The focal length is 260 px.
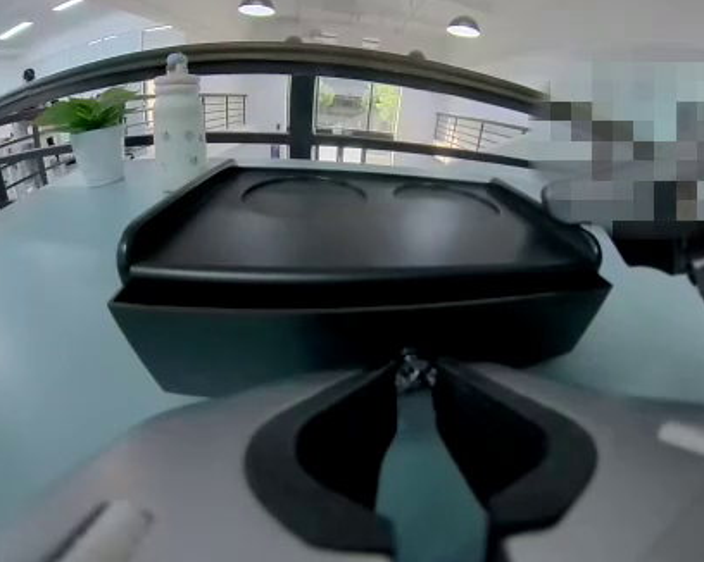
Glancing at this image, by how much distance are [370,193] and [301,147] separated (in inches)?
22.19

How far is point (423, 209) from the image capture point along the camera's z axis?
5.75 inches

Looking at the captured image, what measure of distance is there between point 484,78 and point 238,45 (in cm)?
63.9

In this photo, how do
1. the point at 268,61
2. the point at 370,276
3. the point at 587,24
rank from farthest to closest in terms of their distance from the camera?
1. the point at 587,24
2. the point at 268,61
3. the point at 370,276

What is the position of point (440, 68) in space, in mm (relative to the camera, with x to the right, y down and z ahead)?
(205, -536, 494)

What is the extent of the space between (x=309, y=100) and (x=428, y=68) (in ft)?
1.03

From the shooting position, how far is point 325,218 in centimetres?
13.9

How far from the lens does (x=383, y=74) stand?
1.684 ft

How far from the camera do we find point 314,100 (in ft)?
1.84

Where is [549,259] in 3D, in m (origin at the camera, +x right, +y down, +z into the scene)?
(0.102, -0.008, 0.112)

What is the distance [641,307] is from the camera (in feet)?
0.59

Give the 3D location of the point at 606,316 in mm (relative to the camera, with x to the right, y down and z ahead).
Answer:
(234, 46, 177)

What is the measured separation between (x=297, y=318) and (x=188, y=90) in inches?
15.17

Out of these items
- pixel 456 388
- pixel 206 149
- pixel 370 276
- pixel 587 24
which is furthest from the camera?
pixel 587 24

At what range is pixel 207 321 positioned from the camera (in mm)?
113

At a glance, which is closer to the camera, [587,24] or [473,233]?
[473,233]

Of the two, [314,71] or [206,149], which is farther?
[314,71]

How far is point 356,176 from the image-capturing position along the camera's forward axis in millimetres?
202

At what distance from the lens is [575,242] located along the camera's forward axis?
12.0cm

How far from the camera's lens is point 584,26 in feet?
5.35

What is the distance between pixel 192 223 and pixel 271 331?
0.08 metres

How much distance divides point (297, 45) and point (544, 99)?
727 mm
